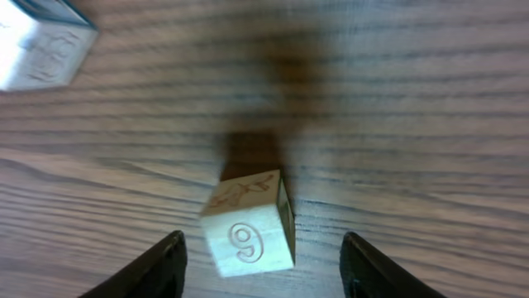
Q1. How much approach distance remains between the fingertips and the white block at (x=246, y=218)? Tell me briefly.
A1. Roughly 0.6cm.

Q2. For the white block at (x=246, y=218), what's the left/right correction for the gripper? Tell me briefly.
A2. Probably 0.5cm left.

